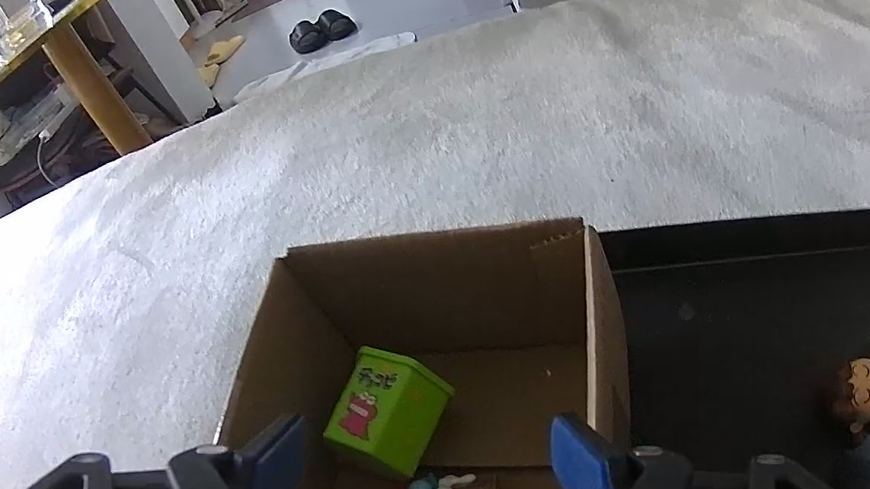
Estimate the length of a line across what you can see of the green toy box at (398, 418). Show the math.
Actual size: about 4.6 cm
Endpoints: (343, 391), (431, 434)
Size in the image = sqrt((431 - 343)^2 + (434 - 391)^2) = 98 px
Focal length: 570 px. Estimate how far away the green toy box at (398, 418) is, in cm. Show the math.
Depth = focal length * actual size / size in the image = 570 * 4.6 / 98 = 26.8 cm
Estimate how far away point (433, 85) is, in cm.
56.4
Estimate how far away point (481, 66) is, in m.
0.556
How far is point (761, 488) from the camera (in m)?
0.078
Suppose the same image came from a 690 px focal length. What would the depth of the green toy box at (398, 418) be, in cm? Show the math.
Depth = focal length * actual size / size in the image = 690 * 4.6 / 98 = 32.4 cm
